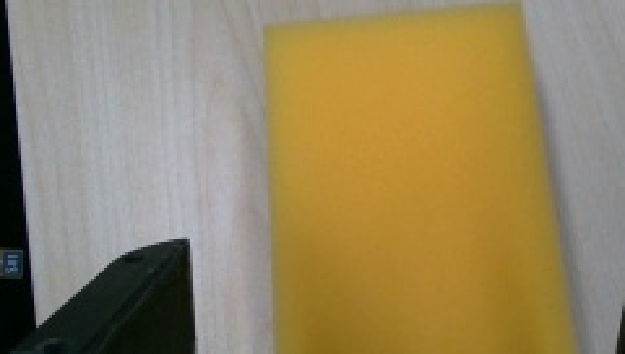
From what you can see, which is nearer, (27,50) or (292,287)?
(292,287)

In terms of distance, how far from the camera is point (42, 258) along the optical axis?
180mm

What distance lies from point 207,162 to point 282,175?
0.159 feet

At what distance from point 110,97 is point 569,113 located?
14.8 centimetres

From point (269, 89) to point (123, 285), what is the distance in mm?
81

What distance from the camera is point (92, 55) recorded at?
20.0cm

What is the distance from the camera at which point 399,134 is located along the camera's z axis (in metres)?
0.141

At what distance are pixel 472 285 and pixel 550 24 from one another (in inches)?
3.95

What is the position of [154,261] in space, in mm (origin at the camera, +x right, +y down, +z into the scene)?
(-24, 13, 88)

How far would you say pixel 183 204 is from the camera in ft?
0.590

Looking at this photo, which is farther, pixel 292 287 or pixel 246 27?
pixel 246 27

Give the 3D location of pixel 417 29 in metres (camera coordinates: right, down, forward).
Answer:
(0.028, -0.038, 0.149)

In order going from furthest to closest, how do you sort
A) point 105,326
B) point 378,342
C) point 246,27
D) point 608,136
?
point 246,27
point 608,136
point 378,342
point 105,326

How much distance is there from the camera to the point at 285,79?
0.150 metres

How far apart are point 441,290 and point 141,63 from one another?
0.127m

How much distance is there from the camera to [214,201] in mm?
179

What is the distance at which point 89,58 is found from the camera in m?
0.200

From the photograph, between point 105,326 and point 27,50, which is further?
point 27,50

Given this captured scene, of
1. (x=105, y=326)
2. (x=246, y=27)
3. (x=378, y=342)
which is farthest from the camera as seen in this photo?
(x=246, y=27)

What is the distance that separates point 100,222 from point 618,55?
0.563ft

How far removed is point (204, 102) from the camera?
189 millimetres

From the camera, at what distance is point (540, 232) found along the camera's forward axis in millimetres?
130

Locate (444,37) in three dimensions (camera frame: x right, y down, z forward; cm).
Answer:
(3.4, -3.6, 14.8)
